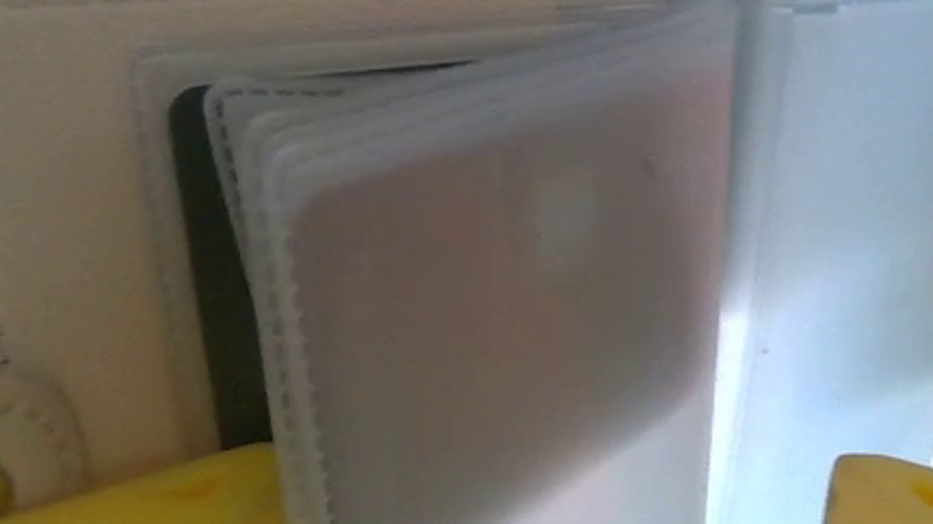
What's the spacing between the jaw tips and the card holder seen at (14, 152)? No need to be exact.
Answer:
6 centimetres
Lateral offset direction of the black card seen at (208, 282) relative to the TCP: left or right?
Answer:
left
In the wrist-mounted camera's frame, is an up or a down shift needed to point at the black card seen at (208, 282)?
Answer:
up
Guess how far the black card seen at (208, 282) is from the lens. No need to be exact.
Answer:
8 centimetres
